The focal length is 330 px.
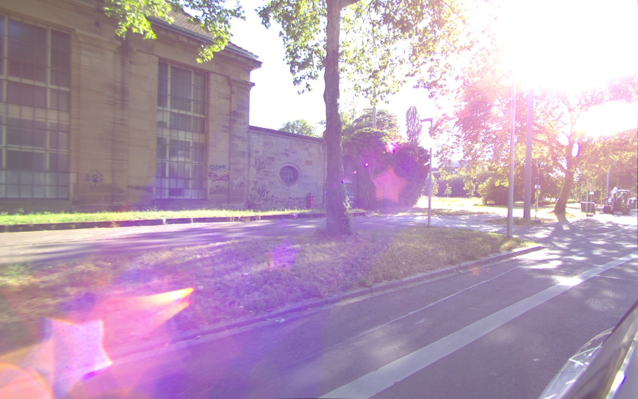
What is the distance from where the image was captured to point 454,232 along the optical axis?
11580 mm

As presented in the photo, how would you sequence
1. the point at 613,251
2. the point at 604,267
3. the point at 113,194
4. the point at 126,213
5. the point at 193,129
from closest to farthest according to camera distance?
1. the point at 604,267
2. the point at 613,251
3. the point at 126,213
4. the point at 113,194
5. the point at 193,129

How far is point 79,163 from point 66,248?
6.70 m

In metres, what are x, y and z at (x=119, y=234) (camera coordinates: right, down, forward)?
(-5.53, 1.06, 9.36)

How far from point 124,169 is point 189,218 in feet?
13.6

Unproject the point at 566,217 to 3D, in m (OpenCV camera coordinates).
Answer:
(19.35, 1.60, 25.32)

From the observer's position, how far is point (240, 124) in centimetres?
1764

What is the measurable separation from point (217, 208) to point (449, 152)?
25294mm

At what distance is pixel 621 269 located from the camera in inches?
290

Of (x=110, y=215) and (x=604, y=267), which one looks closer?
(x=604, y=267)

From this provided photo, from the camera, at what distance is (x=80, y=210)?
40.1 ft

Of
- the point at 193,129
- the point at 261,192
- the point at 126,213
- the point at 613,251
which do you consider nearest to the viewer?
the point at 613,251

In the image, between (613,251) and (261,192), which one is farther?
(261,192)

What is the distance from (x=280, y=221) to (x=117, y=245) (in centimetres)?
711

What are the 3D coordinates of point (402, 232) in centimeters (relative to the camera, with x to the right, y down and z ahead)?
(299, 120, 1120)

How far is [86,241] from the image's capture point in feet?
27.5

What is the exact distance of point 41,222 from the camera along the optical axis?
949 cm

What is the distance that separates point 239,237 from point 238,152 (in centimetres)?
866

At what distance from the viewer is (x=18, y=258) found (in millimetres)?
6315

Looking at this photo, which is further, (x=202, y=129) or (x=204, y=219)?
(x=202, y=129)

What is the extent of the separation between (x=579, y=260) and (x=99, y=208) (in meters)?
16.2

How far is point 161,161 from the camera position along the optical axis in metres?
15.3

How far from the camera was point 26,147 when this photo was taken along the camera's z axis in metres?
12.0
